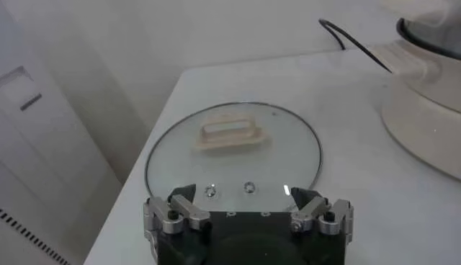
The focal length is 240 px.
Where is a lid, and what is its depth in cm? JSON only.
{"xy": [242, 150], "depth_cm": 38.6}
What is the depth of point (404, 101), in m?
0.329
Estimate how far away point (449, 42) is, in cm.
25.3
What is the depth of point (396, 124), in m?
0.353
